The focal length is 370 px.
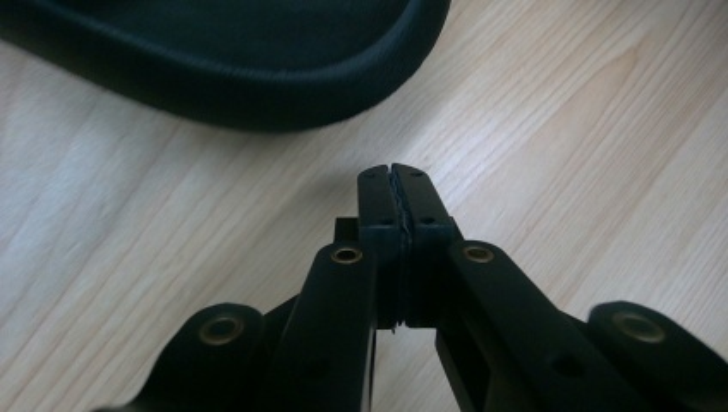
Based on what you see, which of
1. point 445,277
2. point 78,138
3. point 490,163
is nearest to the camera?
point 445,277

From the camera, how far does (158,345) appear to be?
10.2cm

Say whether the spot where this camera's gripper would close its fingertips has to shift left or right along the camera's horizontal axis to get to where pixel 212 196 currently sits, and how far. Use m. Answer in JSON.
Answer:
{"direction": "left", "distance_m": 0.048}

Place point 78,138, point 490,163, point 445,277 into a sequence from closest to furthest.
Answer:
point 445,277 < point 78,138 < point 490,163

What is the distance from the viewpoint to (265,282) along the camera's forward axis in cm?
10.8

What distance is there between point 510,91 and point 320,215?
7.7 centimetres

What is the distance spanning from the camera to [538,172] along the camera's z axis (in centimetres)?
12.8

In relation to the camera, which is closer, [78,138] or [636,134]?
[78,138]

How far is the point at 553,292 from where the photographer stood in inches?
5.02

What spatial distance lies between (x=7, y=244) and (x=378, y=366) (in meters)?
0.105

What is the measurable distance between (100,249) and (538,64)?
0.148 meters

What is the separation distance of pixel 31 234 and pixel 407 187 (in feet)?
0.322

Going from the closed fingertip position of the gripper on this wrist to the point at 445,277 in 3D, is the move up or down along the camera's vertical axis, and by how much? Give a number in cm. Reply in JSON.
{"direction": "down", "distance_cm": 1.9}

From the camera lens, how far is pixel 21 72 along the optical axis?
9.7cm

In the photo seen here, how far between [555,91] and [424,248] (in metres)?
0.089

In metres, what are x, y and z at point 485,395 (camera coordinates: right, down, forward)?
(0.021, 0.033, 0.065)

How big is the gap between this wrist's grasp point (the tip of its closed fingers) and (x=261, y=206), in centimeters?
3.5

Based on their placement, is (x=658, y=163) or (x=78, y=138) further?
(x=658, y=163)

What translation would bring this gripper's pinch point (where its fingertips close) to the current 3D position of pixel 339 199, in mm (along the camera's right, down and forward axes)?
(-12, 3, 6)

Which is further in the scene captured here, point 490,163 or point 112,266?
point 490,163

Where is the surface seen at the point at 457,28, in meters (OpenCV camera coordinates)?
(0.031, -0.059, 0.123)

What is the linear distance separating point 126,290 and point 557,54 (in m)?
0.156

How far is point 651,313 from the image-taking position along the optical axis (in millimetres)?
60

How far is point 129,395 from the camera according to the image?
0.100m

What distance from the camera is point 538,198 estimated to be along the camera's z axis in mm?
127

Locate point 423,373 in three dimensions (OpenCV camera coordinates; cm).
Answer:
(1.8, 5.2, 11.7)

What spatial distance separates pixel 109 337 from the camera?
99 mm
